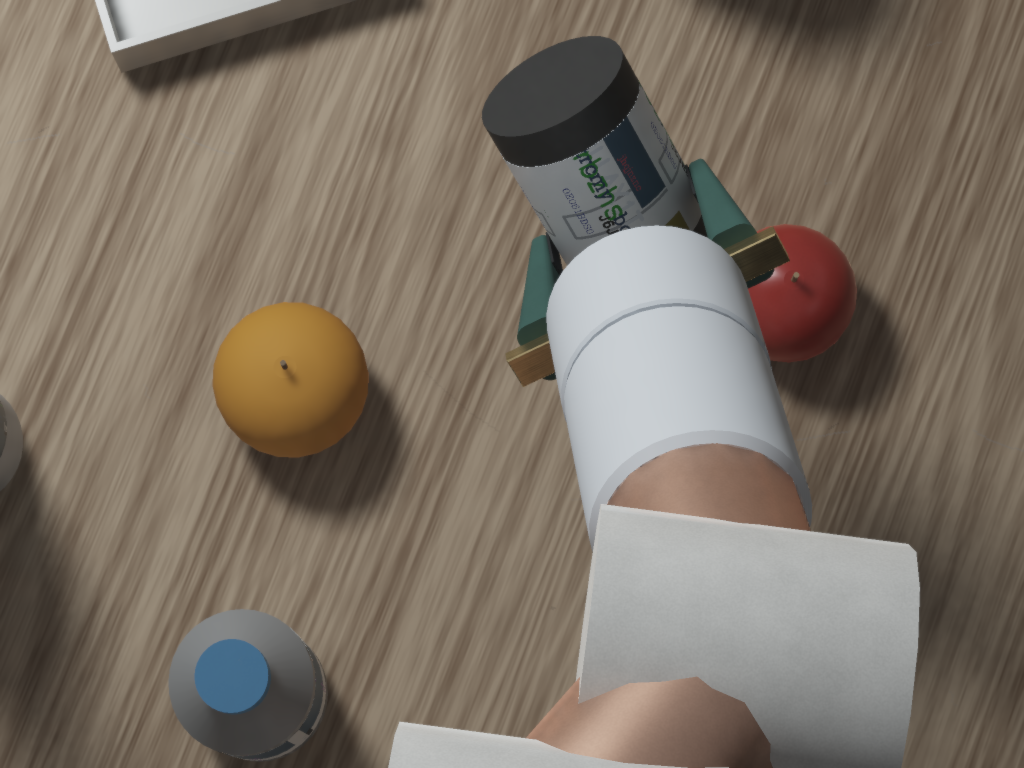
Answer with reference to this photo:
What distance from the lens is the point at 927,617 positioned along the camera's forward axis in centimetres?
120.6

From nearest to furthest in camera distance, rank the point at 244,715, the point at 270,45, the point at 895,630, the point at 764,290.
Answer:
1. the point at 895,630
2. the point at 244,715
3. the point at 764,290
4. the point at 270,45

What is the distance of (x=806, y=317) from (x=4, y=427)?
0.361 m

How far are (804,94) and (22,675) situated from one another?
1.489ft

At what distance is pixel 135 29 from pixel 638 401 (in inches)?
18.81

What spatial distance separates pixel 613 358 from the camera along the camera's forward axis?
2.919 feet

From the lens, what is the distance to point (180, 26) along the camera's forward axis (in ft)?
4.001

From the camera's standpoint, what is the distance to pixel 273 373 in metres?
1.159

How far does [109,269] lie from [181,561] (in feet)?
0.466

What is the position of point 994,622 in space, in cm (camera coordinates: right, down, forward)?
(22.1, 10.9, 120.6)

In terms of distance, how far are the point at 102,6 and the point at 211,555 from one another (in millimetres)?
259

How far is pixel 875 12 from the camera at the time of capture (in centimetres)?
125.6

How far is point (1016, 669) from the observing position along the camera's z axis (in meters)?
1.202

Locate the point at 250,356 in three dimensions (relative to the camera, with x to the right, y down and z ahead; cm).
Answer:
(-11.5, -1.2, 116.4)

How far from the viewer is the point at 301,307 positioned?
1.180 m

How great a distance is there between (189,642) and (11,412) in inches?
6.50

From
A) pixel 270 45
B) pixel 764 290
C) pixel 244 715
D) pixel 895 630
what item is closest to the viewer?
pixel 895 630

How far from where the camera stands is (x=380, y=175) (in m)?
1.241

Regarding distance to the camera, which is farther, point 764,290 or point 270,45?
point 270,45

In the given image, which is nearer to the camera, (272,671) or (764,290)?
(272,671)

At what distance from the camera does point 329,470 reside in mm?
1217

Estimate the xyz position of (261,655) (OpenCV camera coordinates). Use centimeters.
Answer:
(-10.2, 11.0, 107.2)
